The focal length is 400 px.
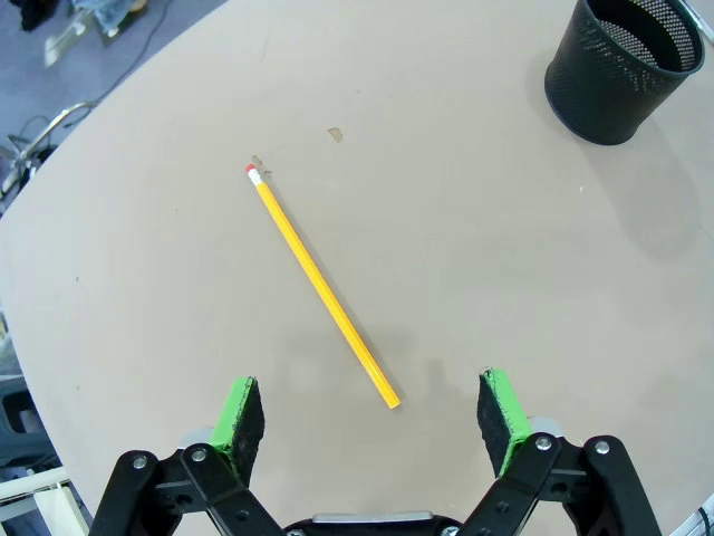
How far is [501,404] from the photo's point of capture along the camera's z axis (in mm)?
117

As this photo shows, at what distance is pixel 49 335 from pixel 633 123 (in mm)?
487

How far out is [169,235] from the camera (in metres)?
0.277

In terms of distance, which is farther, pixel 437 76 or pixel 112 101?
pixel 112 101

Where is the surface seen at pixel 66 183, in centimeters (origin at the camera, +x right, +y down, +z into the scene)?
(-27.1, -8.4, 30.3)

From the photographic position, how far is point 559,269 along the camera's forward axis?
0.233 meters

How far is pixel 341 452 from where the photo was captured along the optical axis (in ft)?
0.793

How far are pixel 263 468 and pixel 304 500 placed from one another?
0.035m

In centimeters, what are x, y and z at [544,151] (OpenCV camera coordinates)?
(12.5, -8.2, 24.1)

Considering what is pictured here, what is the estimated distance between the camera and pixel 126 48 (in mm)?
1385

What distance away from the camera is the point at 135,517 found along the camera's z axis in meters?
0.071

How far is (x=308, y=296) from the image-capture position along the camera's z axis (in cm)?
25.6

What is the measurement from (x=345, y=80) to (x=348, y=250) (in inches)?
4.90

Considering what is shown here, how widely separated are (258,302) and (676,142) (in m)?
0.330

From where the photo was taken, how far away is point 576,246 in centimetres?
23.3

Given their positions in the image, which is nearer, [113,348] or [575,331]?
[575,331]

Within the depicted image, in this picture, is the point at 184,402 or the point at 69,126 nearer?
the point at 184,402

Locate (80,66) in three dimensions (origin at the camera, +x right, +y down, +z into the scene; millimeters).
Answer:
(-1325, -995, 1433)

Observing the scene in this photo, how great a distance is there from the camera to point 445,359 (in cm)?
23.9

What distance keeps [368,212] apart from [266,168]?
8.0 centimetres

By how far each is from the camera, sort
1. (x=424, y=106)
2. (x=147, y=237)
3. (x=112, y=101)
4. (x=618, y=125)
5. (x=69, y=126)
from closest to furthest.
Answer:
(x=618, y=125) < (x=424, y=106) < (x=147, y=237) < (x=112, y=101) < (x=69, y=126)

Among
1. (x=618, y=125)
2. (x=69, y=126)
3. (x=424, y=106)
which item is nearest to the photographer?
(x=618, y=125)

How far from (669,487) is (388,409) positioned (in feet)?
0.738
